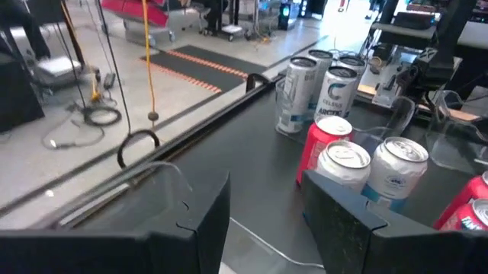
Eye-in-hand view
Question: Poking the red soda can at (x=468, y=219) so it moves away from the image's vertical centre line: left or right side?
Answer: Left

Question: Suppose something hits the red soda can at (x=468, y=219) on the side opposite the pale can at (x=345, y=159). Does the red soda can at (x=468, y=219) move right or left in the image?
Answer: Left

Question: If the screen darkens row by row starting at the bottom, which of the pale can at (x=345, y=159) or the red soda can at (x=468, y=219) goes dark first?
Answer: The red soda can

Question: After giving the photo a quarter turn to the right, is the gripper above or below the pale can at (x=345, y=159)?
Answer: Above

